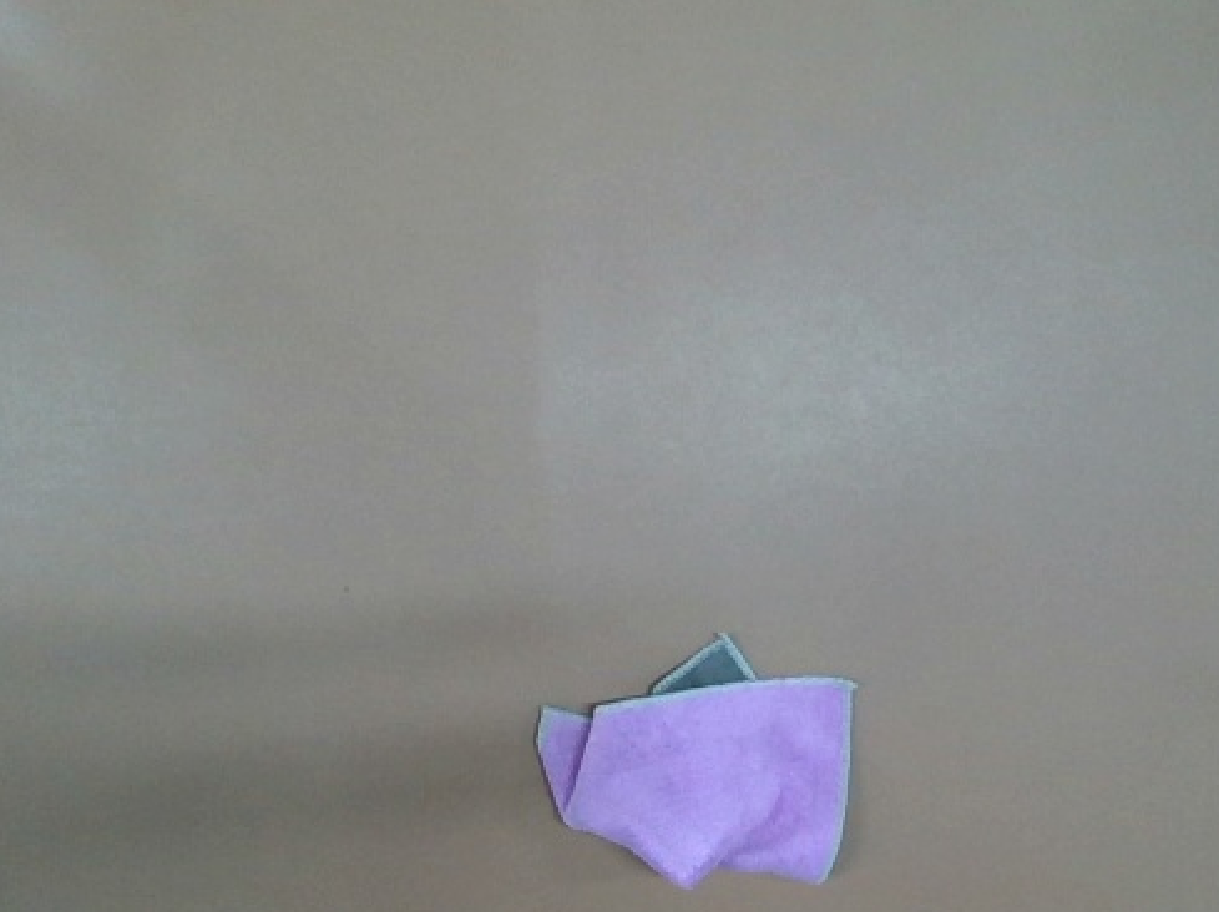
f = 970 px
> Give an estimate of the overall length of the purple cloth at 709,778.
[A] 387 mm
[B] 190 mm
[B]
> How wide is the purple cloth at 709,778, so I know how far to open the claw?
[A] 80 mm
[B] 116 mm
[B]
